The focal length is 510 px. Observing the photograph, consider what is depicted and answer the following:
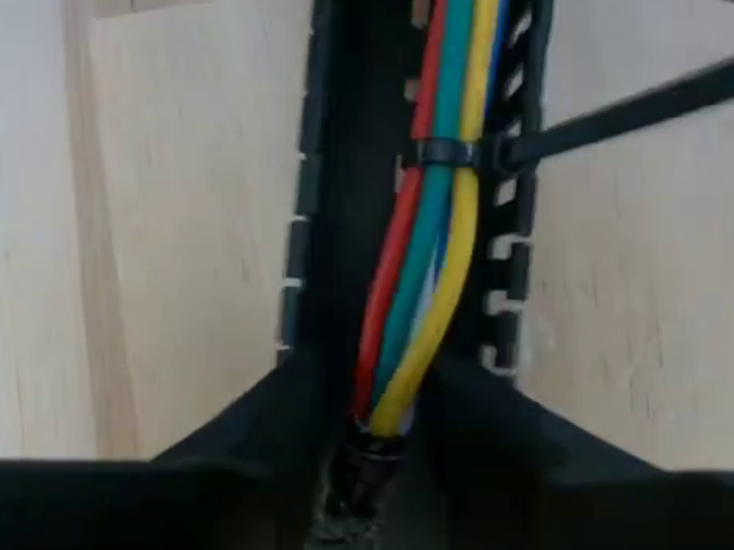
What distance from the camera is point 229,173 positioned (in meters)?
0.150

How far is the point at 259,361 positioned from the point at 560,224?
9.7 cm

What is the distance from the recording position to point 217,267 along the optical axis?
149 millimetres

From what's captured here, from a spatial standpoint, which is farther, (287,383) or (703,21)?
(703,21)

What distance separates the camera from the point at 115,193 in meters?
0.148

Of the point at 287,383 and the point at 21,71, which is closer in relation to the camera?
the point at 287,383

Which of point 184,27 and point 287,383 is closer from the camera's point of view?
point 287,383

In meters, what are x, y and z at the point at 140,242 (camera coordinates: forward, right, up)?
(0.148, -0.068, 0.010)

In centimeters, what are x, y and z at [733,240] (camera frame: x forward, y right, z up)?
(15.5, 10.5, 1.0)

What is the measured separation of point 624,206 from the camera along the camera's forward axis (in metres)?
0.154

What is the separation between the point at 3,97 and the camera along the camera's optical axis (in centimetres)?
14.8

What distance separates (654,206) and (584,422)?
66mm

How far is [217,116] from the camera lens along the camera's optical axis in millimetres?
150

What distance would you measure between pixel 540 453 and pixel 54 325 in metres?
0.143

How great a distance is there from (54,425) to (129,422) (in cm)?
2.3

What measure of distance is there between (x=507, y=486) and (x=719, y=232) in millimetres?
128

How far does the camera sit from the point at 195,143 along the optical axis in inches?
5.89

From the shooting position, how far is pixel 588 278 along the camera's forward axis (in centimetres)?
15.3

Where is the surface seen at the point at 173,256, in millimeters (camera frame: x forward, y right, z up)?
(148, -58, 6)

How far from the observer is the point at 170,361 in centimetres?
14.7
